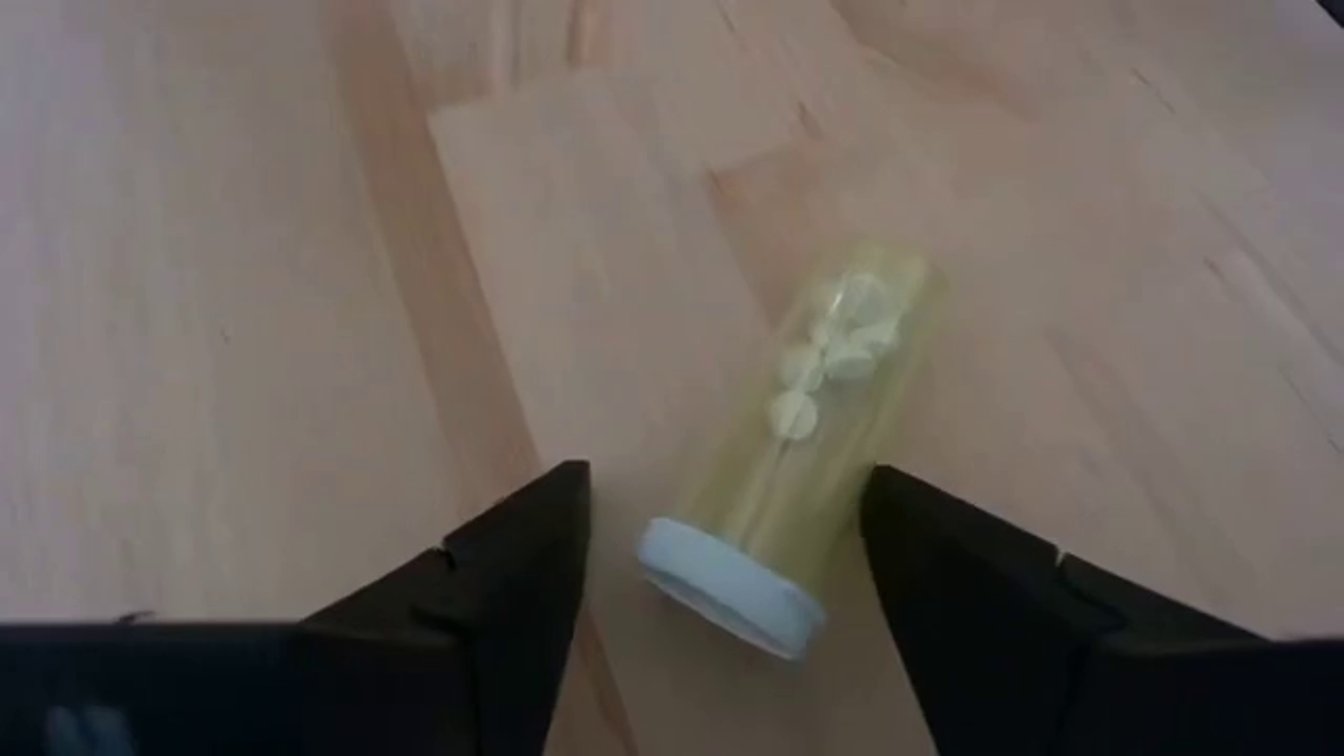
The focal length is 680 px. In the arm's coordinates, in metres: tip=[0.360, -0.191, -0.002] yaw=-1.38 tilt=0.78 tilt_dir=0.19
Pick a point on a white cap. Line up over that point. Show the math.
White cap: at (731, 584)
Going straight down, the gripper lands at: (740, 503)
Gap right in the image ≈ -0.003 m
Gap up in the image ≈ -0.014 m
Image right, in the arm's axes = (cos(yaw), sin(yaw)) = (cos(-1.38), sin(-1.38)) = (0.190, -0.982)
Image up, in the arm's axes = (-sin(yaw), cos(yaw)) = (0.982, 0.190)
Move = gap right · image right + gap up · image up = -0.003 · (0.190, -0.982) + (-0.014) · (0.982, 0.190) = (-0.014, 0.000) m
Target = tip + move = (0.360, -0.191) + (-0.014, 0.000) = (0.346, -0.191) m
Length of the move = √((-0.014)² + 0.000²) = 0.014 m
Lined up before the move (within 0.02 m)? 0.014 < 0.02, so yes
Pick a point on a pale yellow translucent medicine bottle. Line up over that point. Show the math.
Pale yellow translucent medicine bottle: at (809, 454)
Going straight down, the gripper lands at: (740, 503)
Gap right in the image ≈ 0.012 m
Gap up in the image ≈ 0.007 m
Image right, in the arm's axes = (cos(yaw), sin(yaw)) = (cos(-1.38), sin(-1.38)) = (0.190, -0.982)
Image up, in the arm's axes = (-sin(yaw), cos(yaw)) = (0.982, 0.190)
Move = gap right · image right + gap up · image up = 0.012 · (0.190, -0.982) + 0.007 · (0.982, 0.190) = (0.009, -0.010) m
Target = tip + move = (0.360, -0.191) + (0.009, -0.010) = (0.369, -0.201) m
Length of the move = √(0.009² + (-0.010)²) = 0.013 m
Lined up before the move (within 0.02 m)? 0.013 < 0.02, so yes
